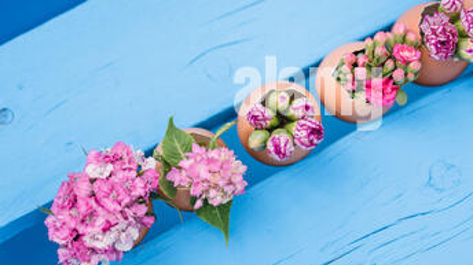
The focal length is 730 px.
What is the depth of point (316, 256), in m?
0.40
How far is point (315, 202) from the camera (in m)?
0.40
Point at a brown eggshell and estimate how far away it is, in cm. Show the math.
Position in the image: (250, 129)
Endpoints: (260, 161), (282, 81)
Span in pixels = √((282 − 260)² + (161 − 81)²) = 83 px
Actual span ≈ 4.3 cm
Depth = focal length × actual span / span in pixels = 730 × 4.3 / 83 = 37.8 cm
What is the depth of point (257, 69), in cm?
41.8
